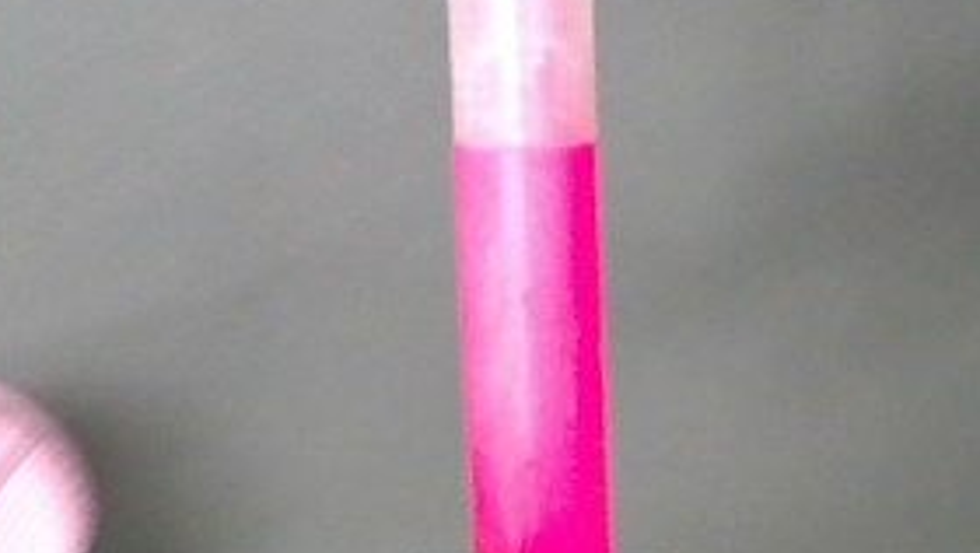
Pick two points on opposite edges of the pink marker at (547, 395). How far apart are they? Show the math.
True span ≈ 1.6 cm
Endpoints: (464, 398), (607, 393)
Span in the image = sqrt((607 - 464)^2 + (398 - 393)^2) = 143 px
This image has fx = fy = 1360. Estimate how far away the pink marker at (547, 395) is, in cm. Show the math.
Depth = focal length * true span / span in the image = 1360 * 1.6 / 143 = 15.2 cm
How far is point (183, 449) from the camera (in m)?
0.380
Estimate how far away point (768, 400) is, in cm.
37.7
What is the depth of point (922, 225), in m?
0.361
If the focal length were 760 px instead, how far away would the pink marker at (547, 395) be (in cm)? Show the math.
Depth = focal length * true span / span in the image = 760 * 1.6 / 143 = 8.5 cm
